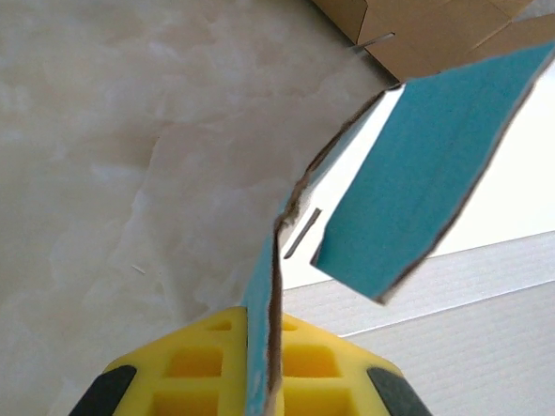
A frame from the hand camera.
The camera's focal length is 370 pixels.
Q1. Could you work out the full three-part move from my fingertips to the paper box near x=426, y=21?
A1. Move 14.9 cm right, 6.7 cm up and 27.5 cm forward.

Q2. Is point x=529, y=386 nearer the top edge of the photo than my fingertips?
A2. No.

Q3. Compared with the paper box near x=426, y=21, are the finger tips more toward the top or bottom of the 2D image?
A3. The finger tips are nearer the bottom of the 2D image than the paper box near x=426, y=21.

